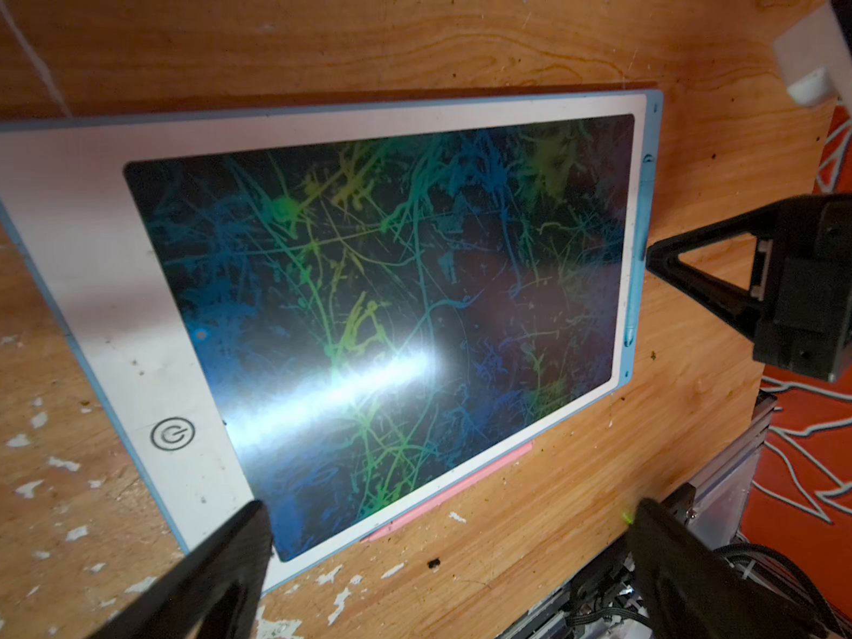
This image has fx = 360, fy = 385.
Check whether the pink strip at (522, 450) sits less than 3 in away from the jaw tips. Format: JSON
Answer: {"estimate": false}
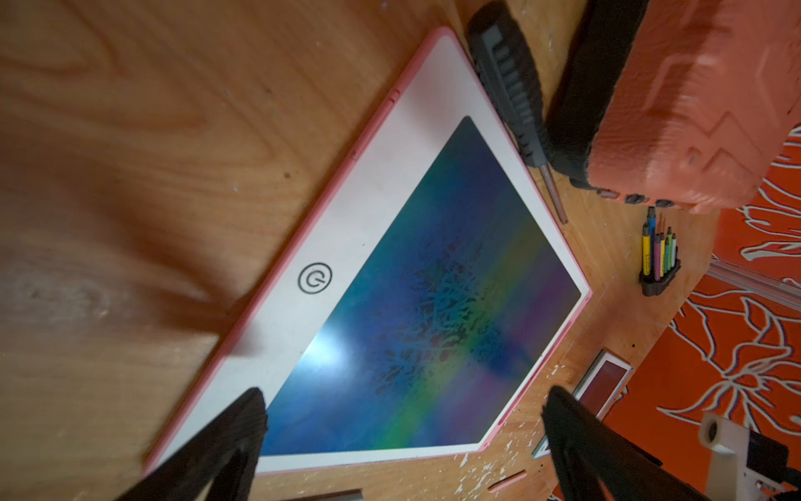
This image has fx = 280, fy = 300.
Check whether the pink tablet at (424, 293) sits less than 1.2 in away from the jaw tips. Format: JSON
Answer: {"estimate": false}
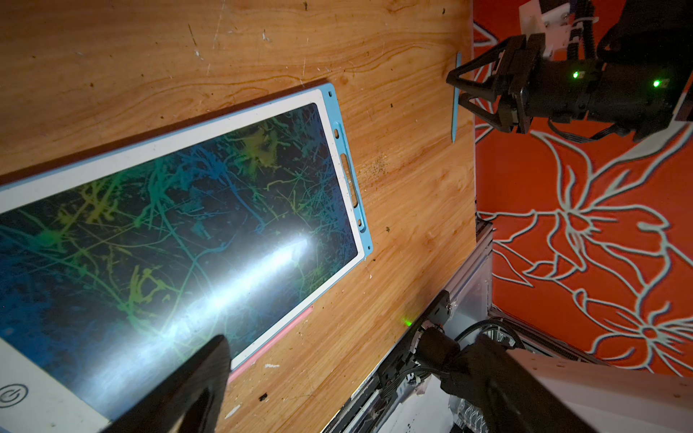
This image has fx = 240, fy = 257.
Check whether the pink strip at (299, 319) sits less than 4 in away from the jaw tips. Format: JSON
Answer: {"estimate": false}
